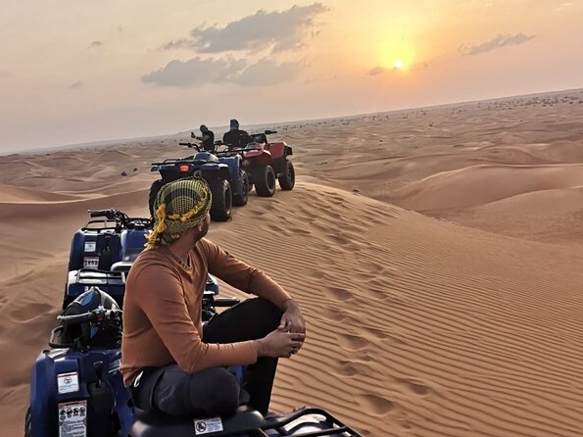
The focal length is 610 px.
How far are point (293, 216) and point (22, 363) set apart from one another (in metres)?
6.45

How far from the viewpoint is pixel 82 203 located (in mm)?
16739

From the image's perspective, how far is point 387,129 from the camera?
6734cm

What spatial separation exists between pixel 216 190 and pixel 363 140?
42503 millimetres

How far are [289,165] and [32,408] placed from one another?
11.3 m

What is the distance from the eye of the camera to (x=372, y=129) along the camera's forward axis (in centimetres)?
7174

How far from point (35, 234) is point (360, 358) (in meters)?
10.1

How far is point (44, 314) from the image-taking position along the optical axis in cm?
687

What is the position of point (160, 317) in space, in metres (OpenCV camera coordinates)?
(-0.51, 0.39, 2.40)

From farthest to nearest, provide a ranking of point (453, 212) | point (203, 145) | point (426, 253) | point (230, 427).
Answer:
point (453, 212), point (203, 145), point (426, 253), point (230, 427)

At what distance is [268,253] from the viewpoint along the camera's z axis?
910 centimetres

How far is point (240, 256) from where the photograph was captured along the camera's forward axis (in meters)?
8.82

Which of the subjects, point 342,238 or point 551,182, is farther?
point 551,182

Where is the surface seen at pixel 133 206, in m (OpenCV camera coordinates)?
(-4.07, -0.32, 15.95)

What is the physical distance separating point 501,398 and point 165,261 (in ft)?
11.6

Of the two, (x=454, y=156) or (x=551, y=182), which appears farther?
(x=454, y=156)

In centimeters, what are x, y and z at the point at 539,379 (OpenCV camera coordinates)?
(218, 142, 537)

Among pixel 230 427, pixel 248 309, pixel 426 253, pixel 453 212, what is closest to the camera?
pixel 230 427

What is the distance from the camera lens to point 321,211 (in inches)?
481

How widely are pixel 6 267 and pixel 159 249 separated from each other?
379 inches

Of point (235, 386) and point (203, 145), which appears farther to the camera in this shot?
point (203, 145)

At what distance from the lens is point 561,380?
17.7 ft

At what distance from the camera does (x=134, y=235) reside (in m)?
5.06
